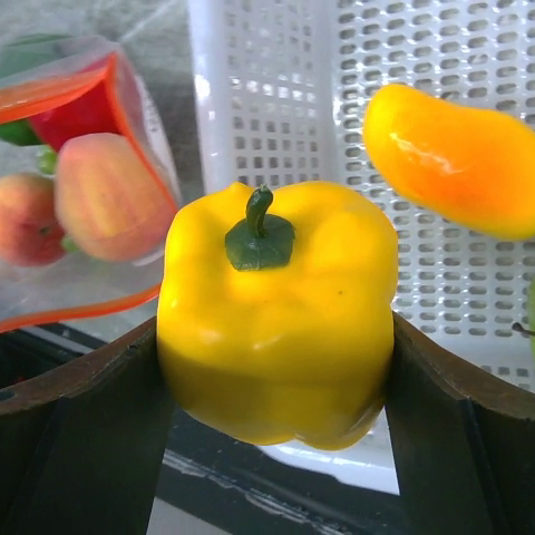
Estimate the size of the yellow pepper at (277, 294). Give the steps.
Actual size ~ 7.3 cm
Edge pixels: (267, 444), (285, 187)
Size in pixels = sqrt((285 - 267)**2 + (444 - 187)**2) = 258 px
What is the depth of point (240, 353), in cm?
10.3
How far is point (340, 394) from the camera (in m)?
0.107
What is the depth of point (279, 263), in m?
0.113
